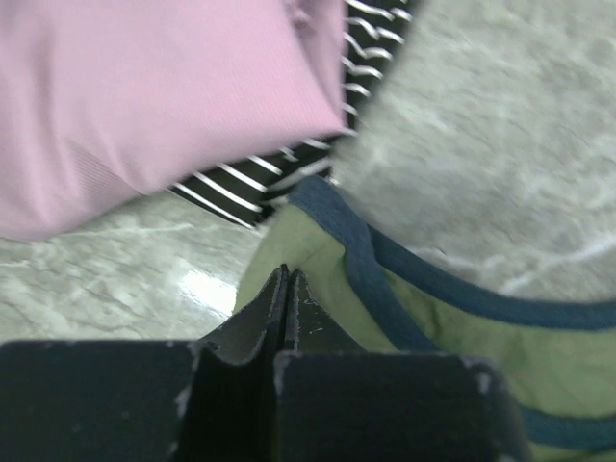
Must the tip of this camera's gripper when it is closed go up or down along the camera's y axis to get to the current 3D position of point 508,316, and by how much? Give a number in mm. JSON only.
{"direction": "down", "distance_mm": 24}

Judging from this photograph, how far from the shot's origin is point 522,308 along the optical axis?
187mm

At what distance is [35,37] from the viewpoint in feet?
0.483

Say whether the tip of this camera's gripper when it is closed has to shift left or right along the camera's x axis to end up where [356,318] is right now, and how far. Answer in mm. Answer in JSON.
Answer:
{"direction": "right", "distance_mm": 30}

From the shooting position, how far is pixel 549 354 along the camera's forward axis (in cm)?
18.5

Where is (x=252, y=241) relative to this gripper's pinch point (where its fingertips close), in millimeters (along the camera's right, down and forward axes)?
(-23, -14, 56)

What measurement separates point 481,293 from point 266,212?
0.379ft

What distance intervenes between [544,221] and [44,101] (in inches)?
9.23

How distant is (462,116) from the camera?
0.186 meters

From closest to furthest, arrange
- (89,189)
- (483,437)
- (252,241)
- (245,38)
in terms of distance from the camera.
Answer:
(483,437), (245,38), (89,189), (252,241)

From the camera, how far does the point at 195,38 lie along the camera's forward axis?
0.449 ft

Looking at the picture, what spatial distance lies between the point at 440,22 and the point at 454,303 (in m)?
0.140

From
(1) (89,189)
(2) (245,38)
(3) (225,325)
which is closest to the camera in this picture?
(3) (225,325)

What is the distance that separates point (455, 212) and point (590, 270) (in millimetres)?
72

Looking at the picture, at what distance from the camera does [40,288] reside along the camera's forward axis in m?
0.224

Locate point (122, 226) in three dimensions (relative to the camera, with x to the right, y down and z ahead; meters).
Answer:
(-0.105, -0.004, 0.214)

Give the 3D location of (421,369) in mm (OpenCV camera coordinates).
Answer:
(10, 12, 33)

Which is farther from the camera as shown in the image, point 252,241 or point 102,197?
point 252,241

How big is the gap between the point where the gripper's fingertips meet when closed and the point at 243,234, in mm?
66

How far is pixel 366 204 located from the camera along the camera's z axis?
196mm

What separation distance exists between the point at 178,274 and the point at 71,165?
79mm

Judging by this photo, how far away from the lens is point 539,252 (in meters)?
0.188

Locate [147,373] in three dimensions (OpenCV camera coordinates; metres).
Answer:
(-0.014, 0.012, 0.032)

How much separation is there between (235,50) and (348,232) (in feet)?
0.306

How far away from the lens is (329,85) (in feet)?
0.469

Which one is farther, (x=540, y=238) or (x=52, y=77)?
(x=540, y=238)
